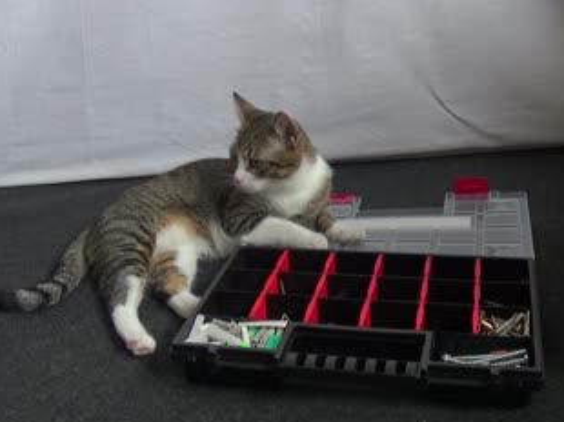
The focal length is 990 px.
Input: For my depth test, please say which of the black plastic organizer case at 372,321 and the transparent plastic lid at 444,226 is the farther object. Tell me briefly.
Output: The transparent plastic lid, I'd say.
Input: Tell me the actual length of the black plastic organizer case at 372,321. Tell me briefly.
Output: 0.371m or so.
